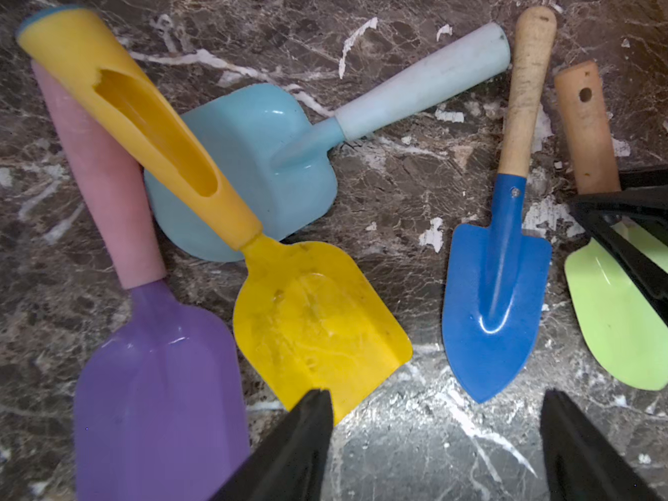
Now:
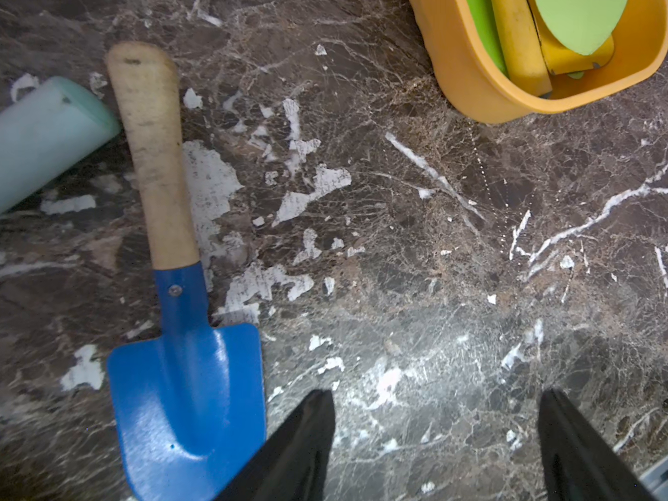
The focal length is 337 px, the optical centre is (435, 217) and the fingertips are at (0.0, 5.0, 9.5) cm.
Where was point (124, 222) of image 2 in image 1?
[476, 138]
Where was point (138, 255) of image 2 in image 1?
[479, 164]
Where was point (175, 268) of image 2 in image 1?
[519, 175]
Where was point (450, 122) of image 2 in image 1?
out of view
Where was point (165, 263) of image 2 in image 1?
[515, 169]
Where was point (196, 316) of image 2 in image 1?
[518, 219]
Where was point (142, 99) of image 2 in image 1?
[540, 46]
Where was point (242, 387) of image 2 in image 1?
[529, 289]
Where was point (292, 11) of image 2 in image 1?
[611, 10]
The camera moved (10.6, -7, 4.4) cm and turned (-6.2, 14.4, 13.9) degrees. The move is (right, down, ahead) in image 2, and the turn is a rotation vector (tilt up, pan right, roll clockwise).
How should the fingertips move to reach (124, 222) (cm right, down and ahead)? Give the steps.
In image 1: (476, 138)
Lens distortion: small
Without the rotation = (476, 138) rotated by (6.2, -14.4, -13.9) degrees = (366, 100)
Disparity in x = 366 - 124 = 242 px
Pixels from centre = 366 - 435 = -69 px
Depth = (focal length * move right - pixels from centre * move ahead) / disparity = (337 * 10.6 - (-69) * 4.4) / 242 = (3572.2 - (-303.6)) / 242 = 3875.8 / 242 = 16.0 cm
Right of the camera = (x - centre x) * depth / focal length = (124 - 435) * 16.0 / 337 = -14.8 cm
Down from the camera = (y - centre y) * depth / focal length = (222 - 217) * 16.0 / 337 = 0.2 cm
Offset = (right, down, depth) - fingertips = (-14.8, 0.2, 16.0) - (0.0, 5.0, 9.5) = (-14.8, -4.8, 6.5) cm
Would closing now pinch that exact spot? no
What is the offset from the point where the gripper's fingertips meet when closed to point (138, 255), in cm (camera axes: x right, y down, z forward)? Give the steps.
In image 1: (479, 164)
Lens distortion: small
Without the rotation = (479, 164) rotated by (6.2, -14.4, -13.9) degrees = (376, 127)
Disparity in x = 376 - 138 = 238 px
Pixels from centre = 376 - 435 = -59 px
Depth = (focal length * move right - pixels from centre * move ahead) / disparity = (337 * 10.6 - (-59) * 4.4) / 238 = (3572.2 - (-259.6)) / 238 = 3831.8 / 238 = 16.1 cm
Right of the camera = (x - centre x) * depth / focal length = (138 - 435) * 16.1 / 337 = -14.2 cm
Down from the camera = (y - centre y) * depth / focal length = (255 - 217) * 16.1 / 337 = 1.8 cm
Offset = (right, down, depth) - fingertips = (-14.2, 1.8, 16.1) - (0.0, 5.0, 9.5) = (-14.2, -3.2, 6.6) cm
Would closing now pinch that exact spot? no
